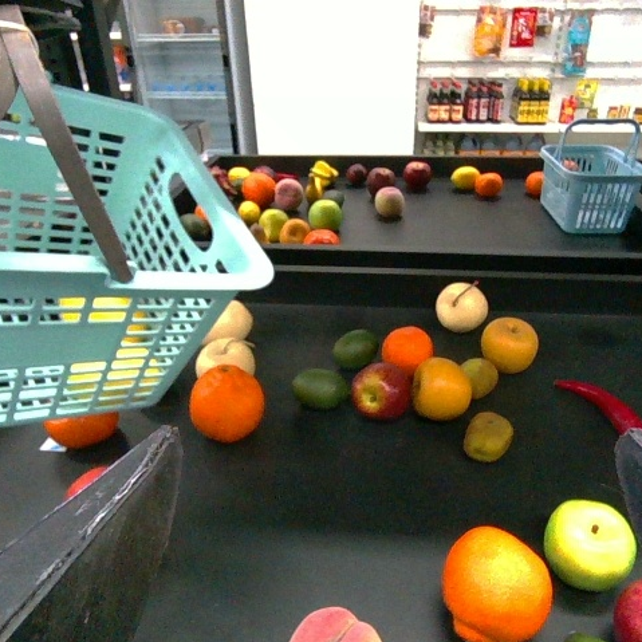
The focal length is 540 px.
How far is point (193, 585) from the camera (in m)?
0.54
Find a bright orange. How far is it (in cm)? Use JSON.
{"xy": [227, 404], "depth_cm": 67.0}
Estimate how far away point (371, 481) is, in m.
0.65
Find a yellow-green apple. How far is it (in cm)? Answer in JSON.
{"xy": [589, 543], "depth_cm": 51.2}
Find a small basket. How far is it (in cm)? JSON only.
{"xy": [598, 186], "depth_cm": 134.9}
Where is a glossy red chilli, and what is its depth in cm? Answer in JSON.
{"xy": [601, 404], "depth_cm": 74.6}
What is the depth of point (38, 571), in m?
0.06
